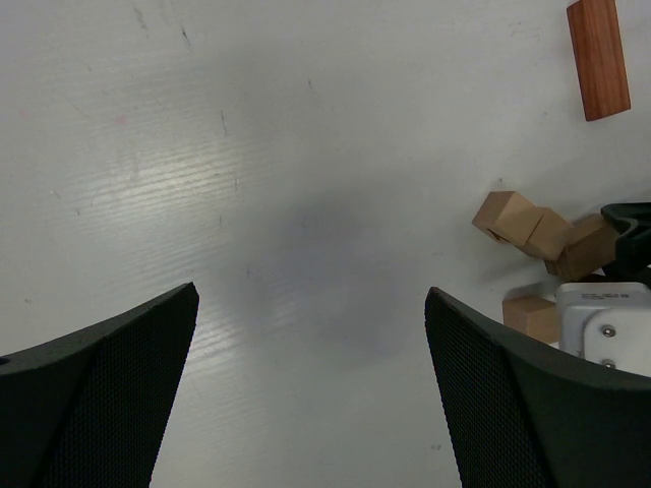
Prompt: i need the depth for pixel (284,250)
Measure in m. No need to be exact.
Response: About 0.28m.

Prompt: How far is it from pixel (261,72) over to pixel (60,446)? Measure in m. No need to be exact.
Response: About 0.25m.

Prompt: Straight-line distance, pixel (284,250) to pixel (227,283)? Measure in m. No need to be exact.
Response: About 0.05m.

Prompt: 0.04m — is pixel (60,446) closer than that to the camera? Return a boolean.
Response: False

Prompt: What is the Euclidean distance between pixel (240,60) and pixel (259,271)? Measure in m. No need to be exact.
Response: About 0.14m.

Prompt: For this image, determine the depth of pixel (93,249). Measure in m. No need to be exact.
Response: About 0.26m.

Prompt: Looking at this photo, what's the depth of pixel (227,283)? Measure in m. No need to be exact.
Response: About 0.28m.

